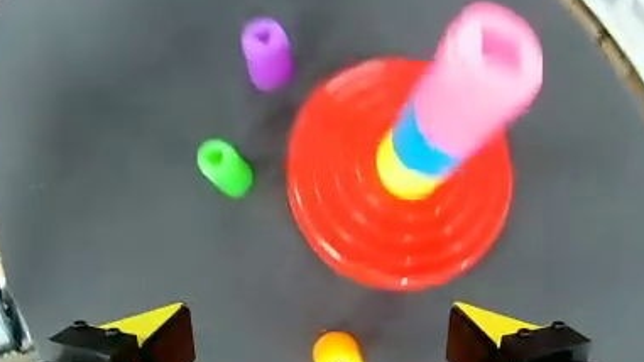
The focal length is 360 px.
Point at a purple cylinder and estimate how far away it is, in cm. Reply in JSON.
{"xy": [264, 43], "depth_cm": 23.6}
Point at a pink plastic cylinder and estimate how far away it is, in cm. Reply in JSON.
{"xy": [482, 78], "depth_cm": 10.3}
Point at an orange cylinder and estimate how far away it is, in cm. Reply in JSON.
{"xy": [337, 352], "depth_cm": 19.7}
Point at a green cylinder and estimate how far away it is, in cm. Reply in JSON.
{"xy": [223, 166], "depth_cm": 20.9}
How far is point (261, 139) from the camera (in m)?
0.267
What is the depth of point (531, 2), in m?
0.302
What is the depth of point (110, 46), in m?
0.285
